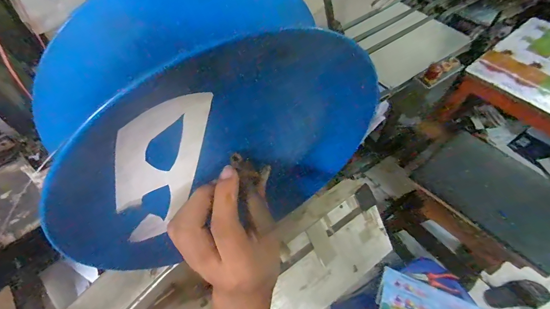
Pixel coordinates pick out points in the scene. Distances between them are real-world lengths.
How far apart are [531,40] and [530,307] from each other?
112.5cm

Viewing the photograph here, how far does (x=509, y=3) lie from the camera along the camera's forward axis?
1.05 metres

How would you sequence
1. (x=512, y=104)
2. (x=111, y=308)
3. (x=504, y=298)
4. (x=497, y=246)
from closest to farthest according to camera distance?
(x=111, y=308)
(x=497, y=246)
(x=512, y=104)
(x=504, y=298)

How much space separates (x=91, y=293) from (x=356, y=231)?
1.793ft

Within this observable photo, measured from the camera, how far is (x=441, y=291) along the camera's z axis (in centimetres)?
90.4

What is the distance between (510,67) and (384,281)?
881 mm

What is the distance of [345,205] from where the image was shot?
2.224 feet

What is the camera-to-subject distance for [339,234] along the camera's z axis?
0.68 meters

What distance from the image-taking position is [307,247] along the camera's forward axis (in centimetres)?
64.2

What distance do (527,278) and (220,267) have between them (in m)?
1.71

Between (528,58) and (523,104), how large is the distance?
20.6cm

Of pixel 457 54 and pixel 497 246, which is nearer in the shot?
pixel 497 246

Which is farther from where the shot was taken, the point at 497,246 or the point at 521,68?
the point at 521,68

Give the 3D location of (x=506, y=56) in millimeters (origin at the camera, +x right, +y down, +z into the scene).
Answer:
(841, -354, 1101)

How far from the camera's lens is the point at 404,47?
125.7cm

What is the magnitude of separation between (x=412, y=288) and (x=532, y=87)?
78.8 centimetres

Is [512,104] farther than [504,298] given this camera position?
No

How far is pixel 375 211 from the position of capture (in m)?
0.71

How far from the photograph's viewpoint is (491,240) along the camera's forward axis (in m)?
0.88

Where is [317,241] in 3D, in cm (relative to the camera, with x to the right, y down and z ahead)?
(9.3, 19.6, 65.3)

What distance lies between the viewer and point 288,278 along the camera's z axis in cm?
63.9

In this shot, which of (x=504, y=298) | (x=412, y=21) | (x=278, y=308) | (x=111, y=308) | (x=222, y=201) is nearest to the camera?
(x=222, y=201)

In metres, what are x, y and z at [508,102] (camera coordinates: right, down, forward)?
(0.812, -0.182, 1.055)
